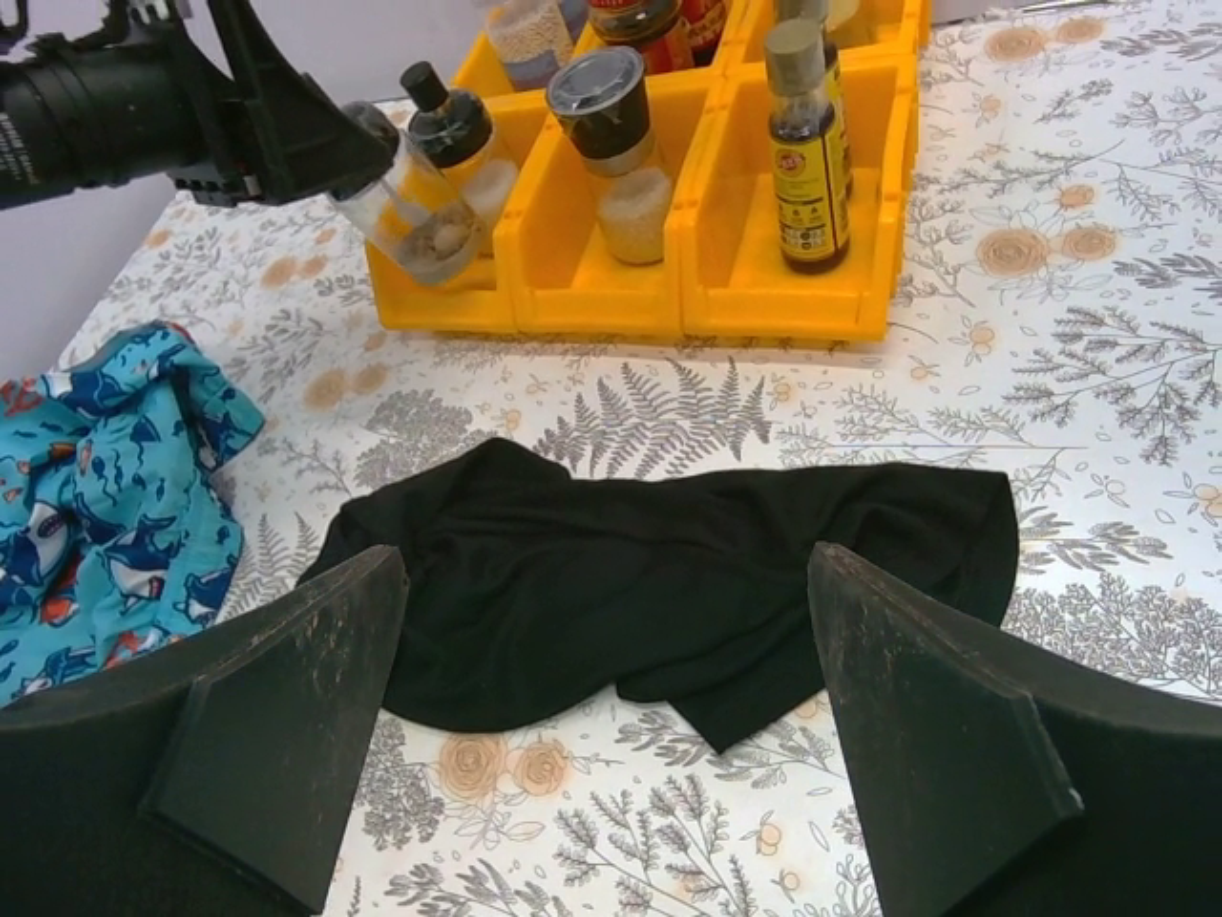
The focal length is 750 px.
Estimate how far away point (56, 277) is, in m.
0.772
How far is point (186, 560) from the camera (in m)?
0.512
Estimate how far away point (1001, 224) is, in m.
0.465
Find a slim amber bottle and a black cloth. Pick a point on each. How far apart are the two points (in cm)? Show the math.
Slim amber bottle: at (808, 153), depth ≈ 41.3 cm
Black cloth: at (562, 587), depth ≈ 41.8 cm
Offset in the image plane ≈ 27.6 cm
Depth offset = 41.8 - 41.3 = 0.5 cm
Distance = √(offset in the image plane² + depth offset²) = √(27.6² + 0.5²) = 27.6 cm
